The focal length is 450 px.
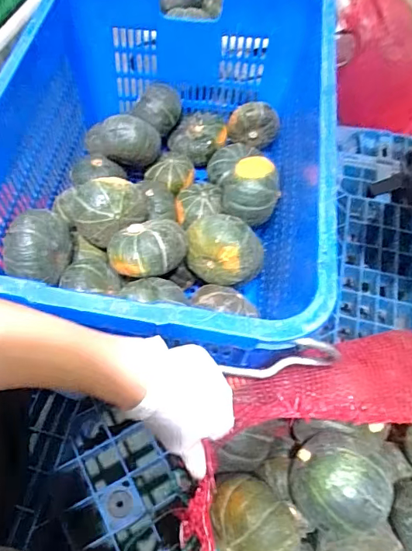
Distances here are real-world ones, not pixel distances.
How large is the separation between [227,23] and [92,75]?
0.25 metres

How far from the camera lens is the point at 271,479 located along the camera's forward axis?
47.0 cm

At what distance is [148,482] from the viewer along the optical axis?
2.329 feet

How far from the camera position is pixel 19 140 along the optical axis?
615 mm

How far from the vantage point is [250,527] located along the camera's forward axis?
410mm

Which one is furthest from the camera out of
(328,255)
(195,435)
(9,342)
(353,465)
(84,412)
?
(84,412)

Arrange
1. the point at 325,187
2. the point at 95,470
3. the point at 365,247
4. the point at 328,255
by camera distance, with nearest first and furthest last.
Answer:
the point at 328,255, the point at 325,187, the point at 95,470, the point at 365,247

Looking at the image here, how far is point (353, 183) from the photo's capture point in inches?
35.57

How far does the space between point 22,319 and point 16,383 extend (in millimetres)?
47

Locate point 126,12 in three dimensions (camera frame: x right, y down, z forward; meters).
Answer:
(-0.140, -0.448, 0.766)

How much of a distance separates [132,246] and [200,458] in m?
0.28

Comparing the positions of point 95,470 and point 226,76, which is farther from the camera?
point 226,76

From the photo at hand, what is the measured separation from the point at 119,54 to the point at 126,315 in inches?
24.14

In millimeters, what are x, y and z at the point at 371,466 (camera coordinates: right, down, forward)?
(137, 163, 404)

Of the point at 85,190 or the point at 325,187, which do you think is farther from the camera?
the point at 85,190

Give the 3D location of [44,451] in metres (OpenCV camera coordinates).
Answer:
(-0.227, 0.247, 0.599)

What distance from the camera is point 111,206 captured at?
631 millimetres

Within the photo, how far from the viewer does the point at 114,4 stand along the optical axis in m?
0.74

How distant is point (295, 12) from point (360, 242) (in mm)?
387

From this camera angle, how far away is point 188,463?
0.37 meters

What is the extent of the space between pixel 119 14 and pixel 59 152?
260mm

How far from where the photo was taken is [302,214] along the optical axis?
2.263ft

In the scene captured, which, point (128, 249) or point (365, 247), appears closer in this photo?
point (128, 249)
